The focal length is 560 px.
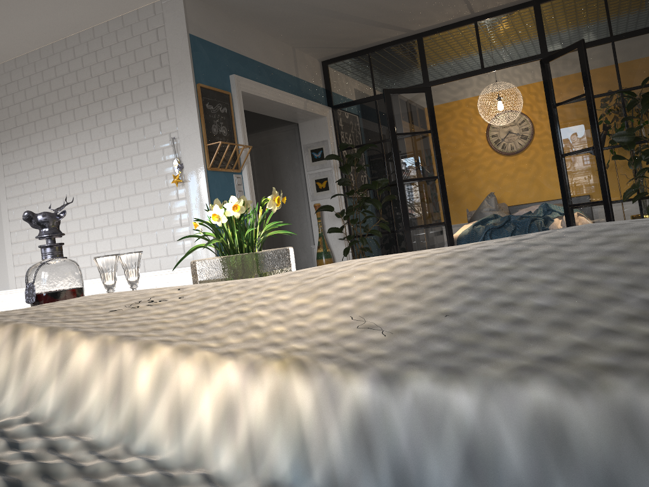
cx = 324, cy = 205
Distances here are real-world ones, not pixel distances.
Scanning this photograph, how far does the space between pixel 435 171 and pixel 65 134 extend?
4072 mm

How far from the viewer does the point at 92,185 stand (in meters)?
5.40

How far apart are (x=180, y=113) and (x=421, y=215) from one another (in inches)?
121

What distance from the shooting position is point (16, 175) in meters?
5.88

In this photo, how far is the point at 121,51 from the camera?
17.1 feet

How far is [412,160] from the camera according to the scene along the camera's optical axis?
6.63 m

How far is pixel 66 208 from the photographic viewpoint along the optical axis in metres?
5.57

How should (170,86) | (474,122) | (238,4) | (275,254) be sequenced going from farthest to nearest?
(474,122) → (238,4) → (170,86) → (275,254)

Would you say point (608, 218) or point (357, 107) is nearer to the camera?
point (608, 218)

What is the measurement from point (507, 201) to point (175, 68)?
597cm

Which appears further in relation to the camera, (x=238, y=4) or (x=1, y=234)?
(x=1, y=234)

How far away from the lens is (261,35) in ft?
20.0

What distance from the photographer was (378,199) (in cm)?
673

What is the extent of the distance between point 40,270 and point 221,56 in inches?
160

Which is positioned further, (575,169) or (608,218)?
(575,169)

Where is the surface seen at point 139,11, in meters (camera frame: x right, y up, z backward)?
(-1.69, 1.77, -5.13)

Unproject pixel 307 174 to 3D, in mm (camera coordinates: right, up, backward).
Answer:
(-221, 409, -7383)

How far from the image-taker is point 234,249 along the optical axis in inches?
61.4

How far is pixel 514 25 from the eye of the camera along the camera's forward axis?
21.0 ft

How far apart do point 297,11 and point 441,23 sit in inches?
75.3

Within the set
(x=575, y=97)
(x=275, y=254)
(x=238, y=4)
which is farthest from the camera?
(x=575, y=97)

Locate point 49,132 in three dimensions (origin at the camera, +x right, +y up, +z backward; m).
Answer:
(-2.78, 0.73, -5.66)

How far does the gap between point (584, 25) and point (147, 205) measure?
493 centimetres
